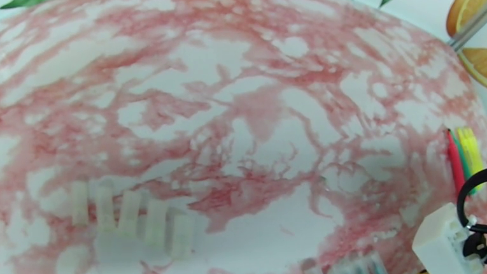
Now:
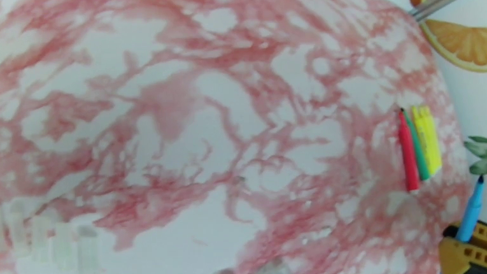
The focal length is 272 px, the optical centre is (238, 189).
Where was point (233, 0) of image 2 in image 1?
[303, 31]
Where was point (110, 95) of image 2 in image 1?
[206, 98]
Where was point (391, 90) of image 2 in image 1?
[439, 113]
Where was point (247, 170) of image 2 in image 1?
[327, 171]
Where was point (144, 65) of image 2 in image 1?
[235, 77]
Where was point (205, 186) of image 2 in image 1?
[292, 182]
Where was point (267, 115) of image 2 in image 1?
[340, 127]
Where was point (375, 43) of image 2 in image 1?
[421, 71]
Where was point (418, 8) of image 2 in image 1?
[454, 38]
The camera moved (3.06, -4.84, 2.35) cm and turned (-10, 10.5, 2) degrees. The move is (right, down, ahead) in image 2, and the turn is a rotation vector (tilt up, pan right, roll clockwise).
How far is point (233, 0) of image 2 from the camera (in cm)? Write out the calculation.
Same point in image 1: (303, 31)
Lens distortion: too large to triangulate
Depth by eye ≈ 25.9 cm
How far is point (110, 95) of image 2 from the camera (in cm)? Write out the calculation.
Same point in image 1: (206, 98)
Lens distortion: too large to triangulate
Depth by eye ≈ 20.0 cm
